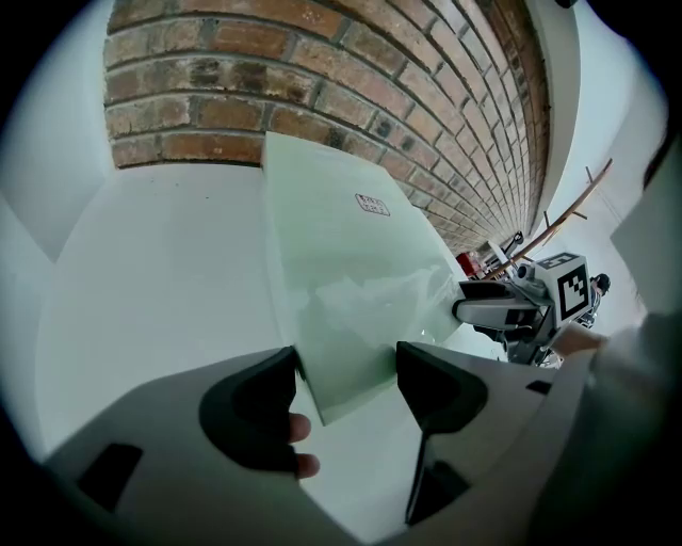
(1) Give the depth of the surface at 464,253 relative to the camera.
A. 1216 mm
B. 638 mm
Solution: A. 1216 mm
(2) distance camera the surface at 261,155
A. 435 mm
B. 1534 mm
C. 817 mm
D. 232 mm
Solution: D. 232 mm
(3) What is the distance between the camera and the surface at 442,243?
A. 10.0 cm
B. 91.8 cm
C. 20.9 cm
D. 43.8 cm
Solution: D. 43.8 cm
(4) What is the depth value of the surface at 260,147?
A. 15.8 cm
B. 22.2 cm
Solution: B. 22.2 cm
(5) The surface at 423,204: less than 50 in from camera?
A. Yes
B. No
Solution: A. Yes
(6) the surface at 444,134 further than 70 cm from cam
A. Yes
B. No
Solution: B. No
